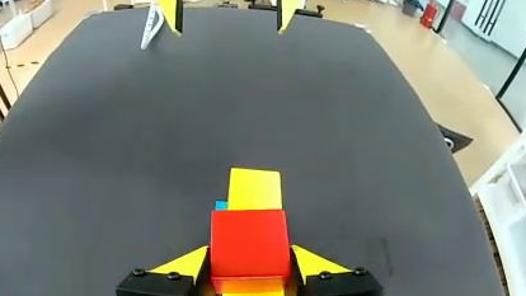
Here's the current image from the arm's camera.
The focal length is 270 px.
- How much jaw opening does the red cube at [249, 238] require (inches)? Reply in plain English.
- To grasp the red cube at [249, 238], the gripper must open about 1.2 inches.
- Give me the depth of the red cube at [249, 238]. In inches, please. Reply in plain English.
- The camera depth at the red cube at [249, 238] is 3.9 inches.
